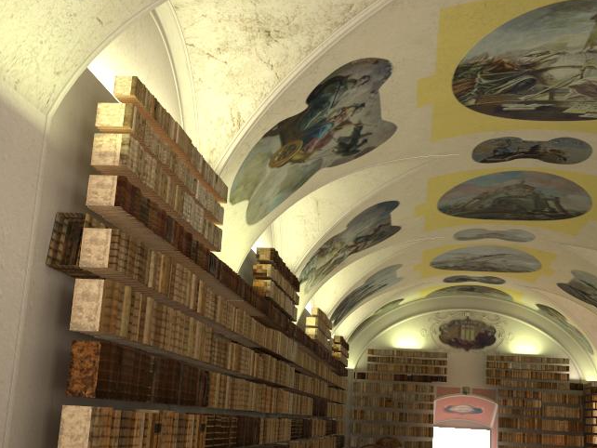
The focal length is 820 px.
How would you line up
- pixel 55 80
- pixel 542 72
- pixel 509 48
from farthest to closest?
1. pixel 542 72
2. pixel 509 48
3. pixel 55 80

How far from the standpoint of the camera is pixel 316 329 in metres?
22.7

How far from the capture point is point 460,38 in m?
12.0

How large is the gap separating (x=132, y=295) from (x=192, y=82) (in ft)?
14.3

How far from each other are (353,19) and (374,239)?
40.2 ft

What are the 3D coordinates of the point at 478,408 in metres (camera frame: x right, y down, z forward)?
(7.94, 8.14, 36.00)

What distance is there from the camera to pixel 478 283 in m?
33.1

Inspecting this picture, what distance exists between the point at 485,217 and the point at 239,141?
12.8 metres

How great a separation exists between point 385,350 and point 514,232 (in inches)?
486

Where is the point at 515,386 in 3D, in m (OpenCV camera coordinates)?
(9.07, 6.77, 34.08)

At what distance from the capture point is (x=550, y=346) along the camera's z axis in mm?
35109

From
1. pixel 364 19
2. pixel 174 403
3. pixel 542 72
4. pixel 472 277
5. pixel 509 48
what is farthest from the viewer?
pixel 472 277

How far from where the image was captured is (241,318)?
41.8 feet

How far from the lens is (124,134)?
299 inches

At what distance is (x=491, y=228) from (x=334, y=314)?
6.61 meters

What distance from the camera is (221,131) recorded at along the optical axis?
1157cm

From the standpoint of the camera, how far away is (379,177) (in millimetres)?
17869

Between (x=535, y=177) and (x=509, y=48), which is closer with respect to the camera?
(x=509, y=48)

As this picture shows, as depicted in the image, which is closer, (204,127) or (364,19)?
(364,19)

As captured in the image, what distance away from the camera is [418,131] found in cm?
1540

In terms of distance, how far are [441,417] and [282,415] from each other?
18362mm

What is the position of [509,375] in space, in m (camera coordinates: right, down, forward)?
(8.84, 6.34, 34.25)
